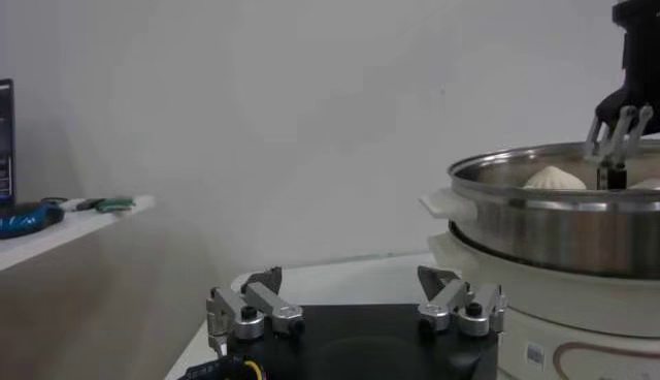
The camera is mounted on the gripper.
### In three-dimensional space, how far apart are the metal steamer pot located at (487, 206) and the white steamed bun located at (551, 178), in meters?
Looks like 0.172 m.

